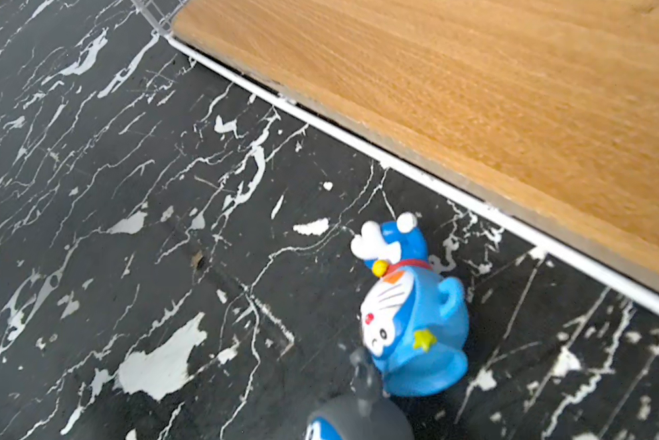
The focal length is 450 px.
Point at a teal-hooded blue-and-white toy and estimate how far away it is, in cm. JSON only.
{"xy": [412, 308], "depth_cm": 10.8}
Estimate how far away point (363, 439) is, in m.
0.102
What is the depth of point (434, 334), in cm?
10.7
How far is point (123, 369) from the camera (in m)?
0.174
